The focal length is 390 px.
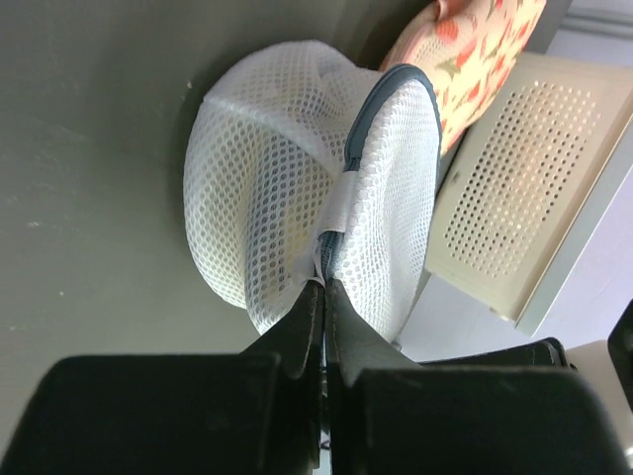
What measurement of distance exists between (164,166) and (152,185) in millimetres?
11

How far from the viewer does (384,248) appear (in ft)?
0.563

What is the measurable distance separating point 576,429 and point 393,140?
14.6 cm

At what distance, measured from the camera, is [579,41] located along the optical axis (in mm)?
730

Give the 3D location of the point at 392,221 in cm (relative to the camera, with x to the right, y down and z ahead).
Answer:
(3.4, -0.8, 18.6)

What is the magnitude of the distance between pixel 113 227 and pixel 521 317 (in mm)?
497

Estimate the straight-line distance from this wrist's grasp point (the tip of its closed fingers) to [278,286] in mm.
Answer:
24

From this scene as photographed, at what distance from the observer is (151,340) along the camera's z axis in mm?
245

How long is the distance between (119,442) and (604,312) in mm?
825

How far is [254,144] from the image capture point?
174 millimetres

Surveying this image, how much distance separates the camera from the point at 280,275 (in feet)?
0.537

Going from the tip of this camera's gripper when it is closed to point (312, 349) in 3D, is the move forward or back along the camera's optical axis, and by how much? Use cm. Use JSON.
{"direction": "back", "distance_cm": 6.9}

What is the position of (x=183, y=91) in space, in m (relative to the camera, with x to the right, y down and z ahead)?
(-0.067, -0.071, 0.186)

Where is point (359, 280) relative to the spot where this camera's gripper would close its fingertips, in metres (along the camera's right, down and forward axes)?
(0.014, -0.002, 0.007)

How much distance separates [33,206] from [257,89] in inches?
4.25

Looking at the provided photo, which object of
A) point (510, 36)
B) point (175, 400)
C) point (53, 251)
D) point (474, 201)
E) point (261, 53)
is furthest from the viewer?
point (474, 201)

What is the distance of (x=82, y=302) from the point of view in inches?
7.66

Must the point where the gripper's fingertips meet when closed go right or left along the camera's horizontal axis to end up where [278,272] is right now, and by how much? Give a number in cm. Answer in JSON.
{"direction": "left", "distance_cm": 1.9}

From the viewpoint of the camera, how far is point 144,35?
161mm

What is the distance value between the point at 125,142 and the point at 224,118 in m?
0.046

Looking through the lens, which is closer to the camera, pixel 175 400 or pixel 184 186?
pixel 175 400

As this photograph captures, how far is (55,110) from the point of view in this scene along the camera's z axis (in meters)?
0.149

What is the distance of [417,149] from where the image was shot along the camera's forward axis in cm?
19.6

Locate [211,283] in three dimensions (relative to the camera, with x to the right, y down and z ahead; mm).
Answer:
(-60, 25, 210)

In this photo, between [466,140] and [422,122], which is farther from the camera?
[466,140]

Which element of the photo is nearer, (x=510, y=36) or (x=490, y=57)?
(x=490, y=57)

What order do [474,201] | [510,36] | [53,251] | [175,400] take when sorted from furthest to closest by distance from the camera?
[474,201]
[510,36]
[53,251]
[175,400]
